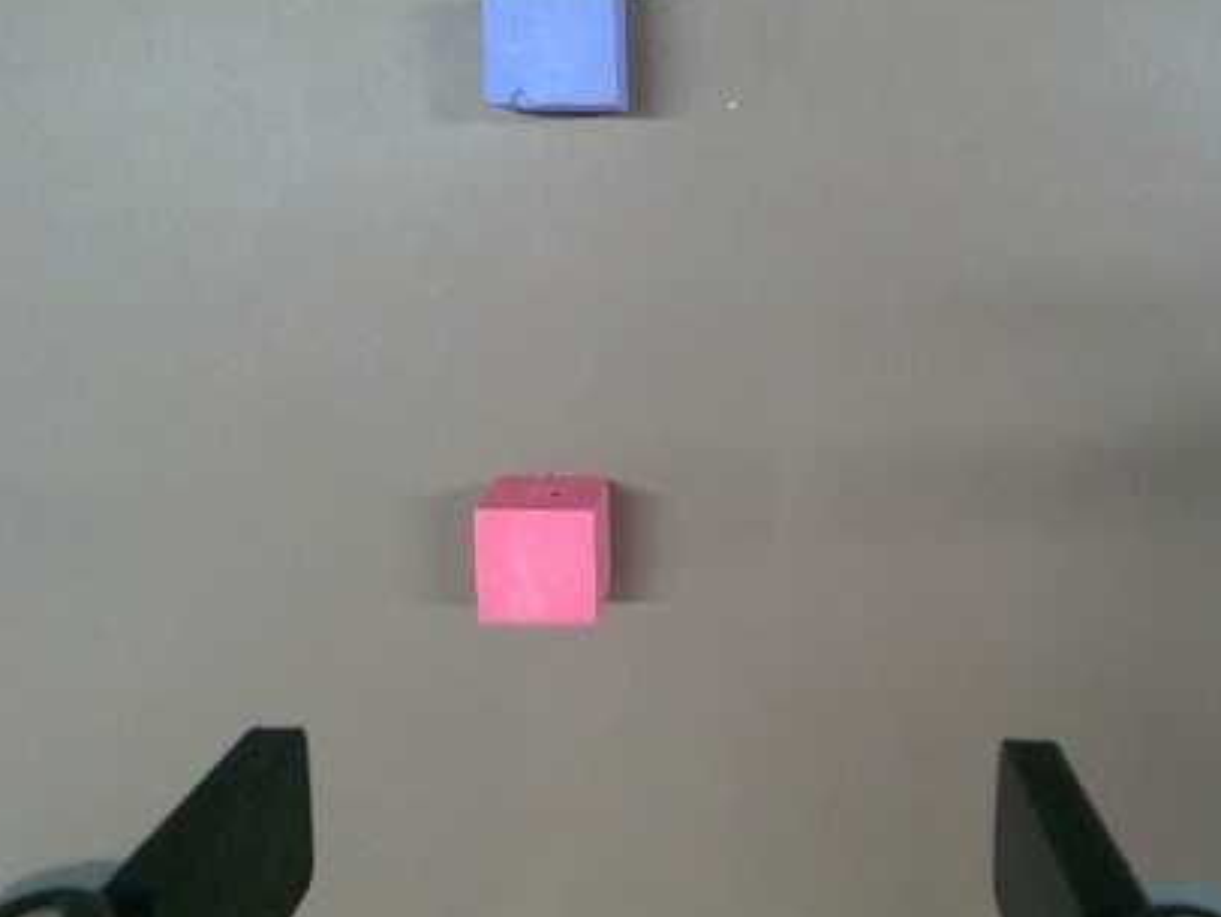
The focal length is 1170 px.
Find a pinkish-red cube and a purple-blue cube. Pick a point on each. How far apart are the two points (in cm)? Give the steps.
Pinkish-red cube: pixel (542, 548), depth ~ 57.3 cm
Purple-blue cube: pixel (557, 43), depth ~ 53.2 cm
Difference in the image plane ~ 23.8 cm
Depth difference = 57.3 - 53.2 = 4.1 cm
Distance = sqrt(difference in the image plane**2 + depth difference**2) = sqrt(23.8**2 + 4.1**2) = 24.2 cm
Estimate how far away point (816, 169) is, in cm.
60.0
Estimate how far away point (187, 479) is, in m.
0.630
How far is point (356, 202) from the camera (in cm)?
60.4
